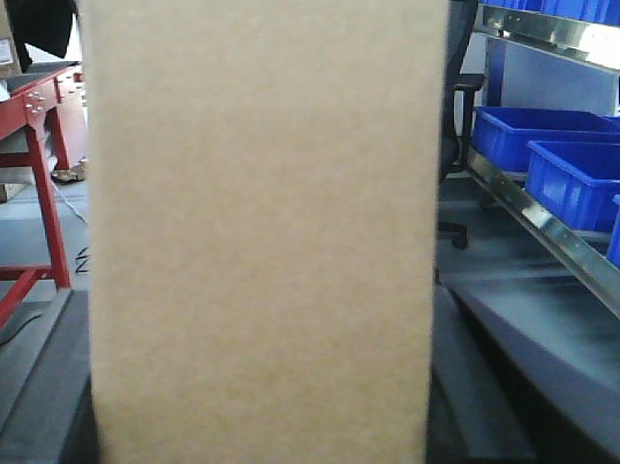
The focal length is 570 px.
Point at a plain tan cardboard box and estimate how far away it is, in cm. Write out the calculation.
Location: (263, 176)
Endpoints: (90, 187), (437, 187)
Size in the image = 437 - 90 = 347 px
Actual size ~ 4.6 cm
Distance from the camera = focal length * actual size / size in the image = 570 * 4.6 / 347 = 7.6 cm
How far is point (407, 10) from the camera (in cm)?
7.3
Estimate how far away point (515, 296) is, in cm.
176.1
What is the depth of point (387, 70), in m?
0.074
